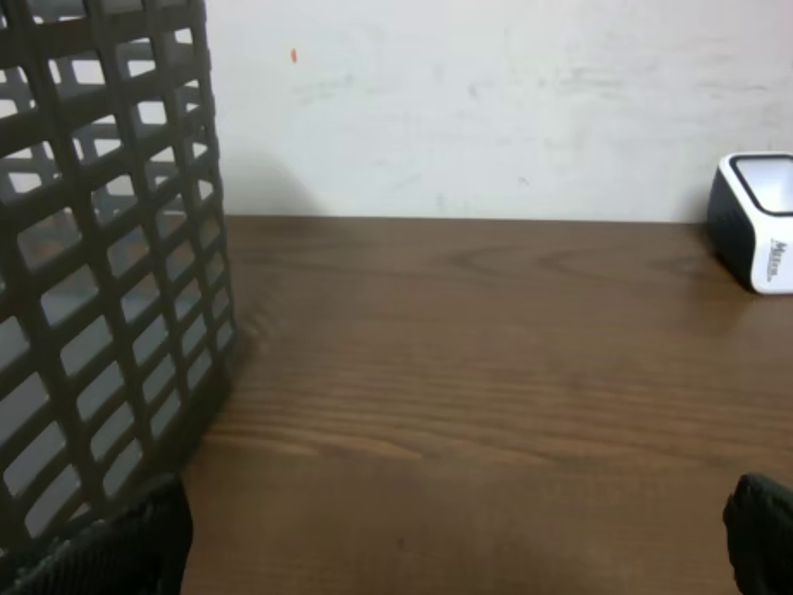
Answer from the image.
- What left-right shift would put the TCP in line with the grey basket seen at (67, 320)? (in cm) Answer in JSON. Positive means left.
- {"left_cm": 14.0}
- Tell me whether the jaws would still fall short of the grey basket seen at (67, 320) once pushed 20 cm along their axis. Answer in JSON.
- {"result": false}
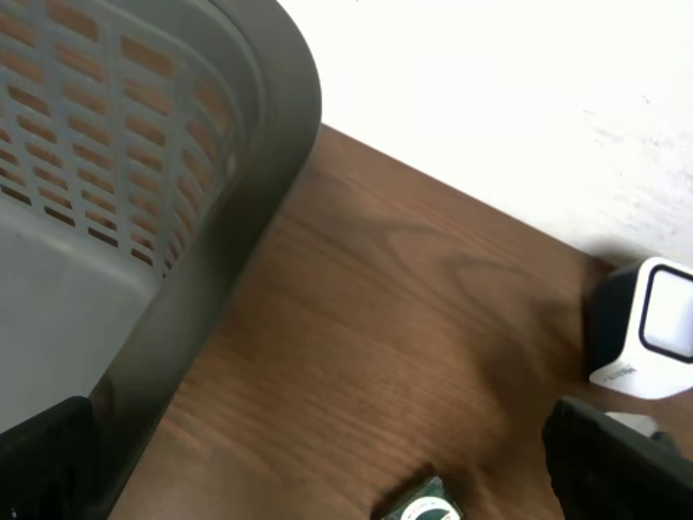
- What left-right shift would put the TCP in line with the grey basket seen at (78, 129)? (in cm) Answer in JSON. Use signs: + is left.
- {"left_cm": 12.6}
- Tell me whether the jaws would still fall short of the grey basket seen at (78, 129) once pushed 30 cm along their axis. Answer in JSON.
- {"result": false}
